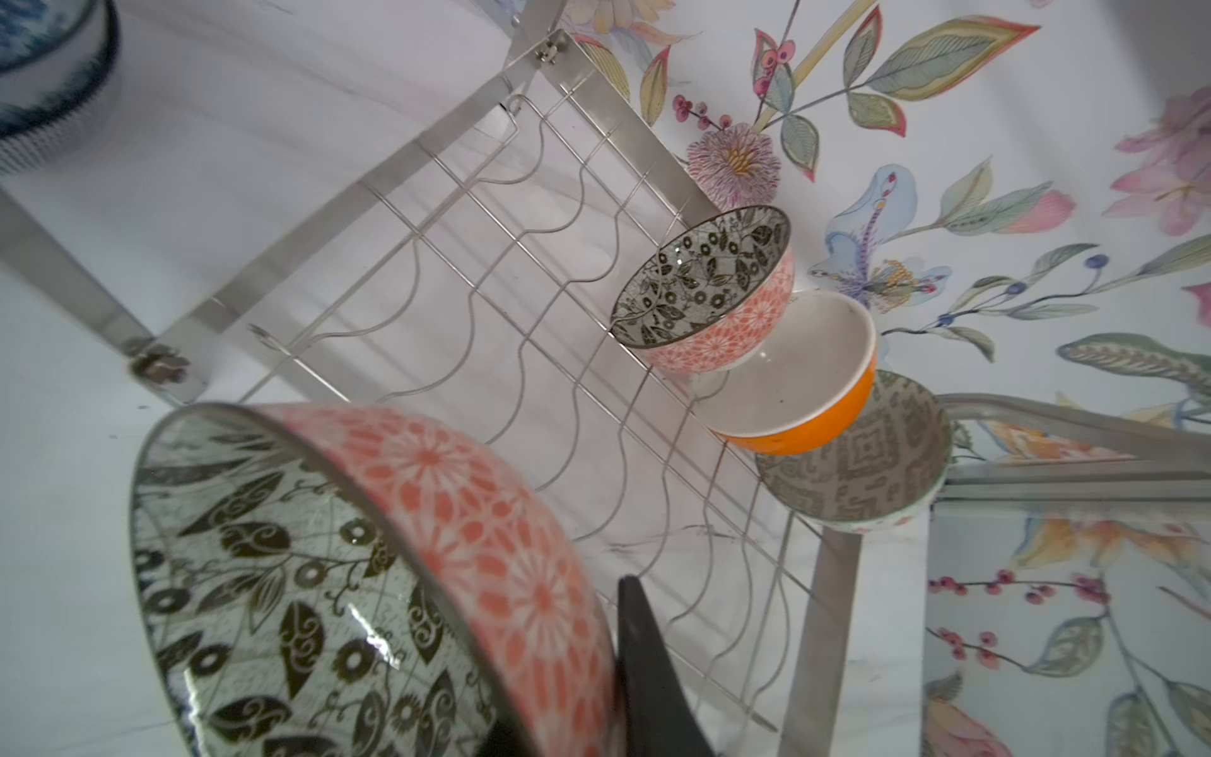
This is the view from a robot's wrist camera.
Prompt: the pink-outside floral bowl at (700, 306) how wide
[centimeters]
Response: Looks like 11.6cm.

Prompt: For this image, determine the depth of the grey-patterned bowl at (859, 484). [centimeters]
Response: Depth: 30.2cm.

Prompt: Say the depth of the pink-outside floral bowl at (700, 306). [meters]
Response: Close to 0.301m.

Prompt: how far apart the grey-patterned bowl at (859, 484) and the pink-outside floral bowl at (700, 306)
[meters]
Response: Roughly 0.166m.

